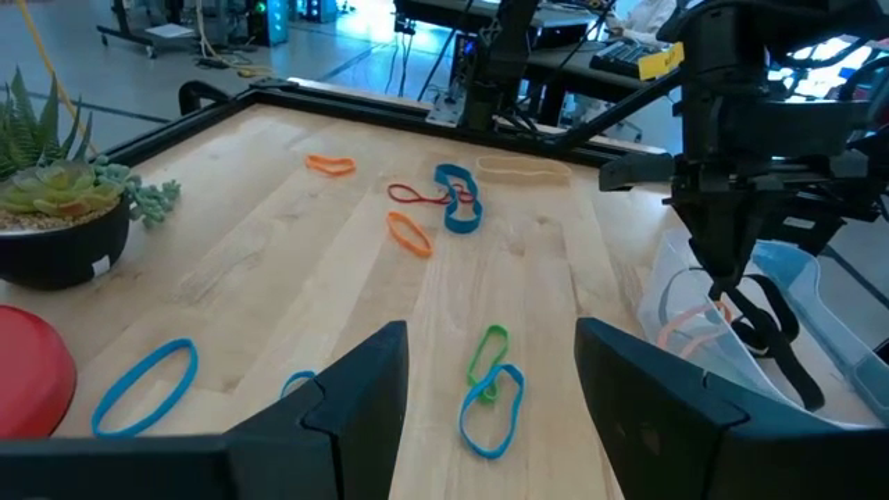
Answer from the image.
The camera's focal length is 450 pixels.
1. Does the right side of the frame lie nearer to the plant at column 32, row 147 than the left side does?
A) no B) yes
A) no
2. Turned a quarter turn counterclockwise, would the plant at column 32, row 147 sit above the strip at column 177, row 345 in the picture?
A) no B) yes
A) no
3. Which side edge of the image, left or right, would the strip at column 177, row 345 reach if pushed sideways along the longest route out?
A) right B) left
A) right
